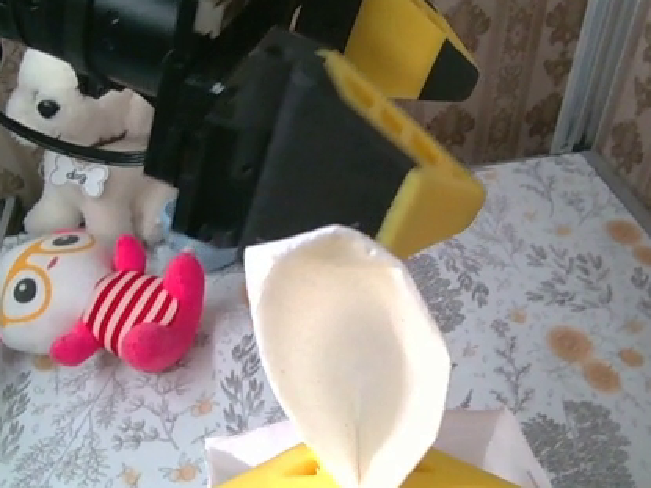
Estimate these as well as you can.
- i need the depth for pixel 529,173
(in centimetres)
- roughly 74.8cm
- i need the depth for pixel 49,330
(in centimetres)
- roughly 53.4cm
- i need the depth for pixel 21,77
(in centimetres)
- roughly 59.6cm
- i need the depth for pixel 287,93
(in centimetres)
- roughly 14.5cm
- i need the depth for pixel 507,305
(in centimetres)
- roughly 60.0cm
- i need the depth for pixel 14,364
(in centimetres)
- roughly 57.3cm
